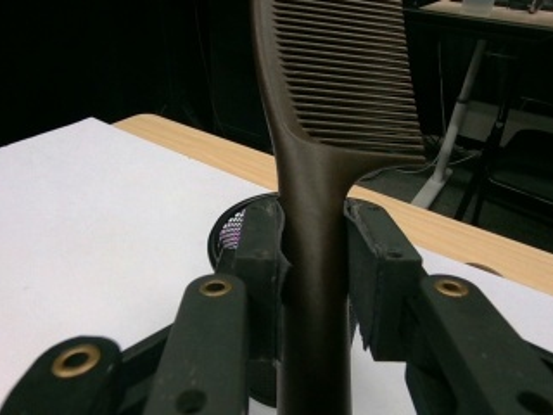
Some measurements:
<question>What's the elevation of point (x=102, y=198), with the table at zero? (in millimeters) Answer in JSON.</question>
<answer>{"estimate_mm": 0}</answer>
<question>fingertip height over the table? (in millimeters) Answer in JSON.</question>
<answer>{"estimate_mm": 152}</answer>
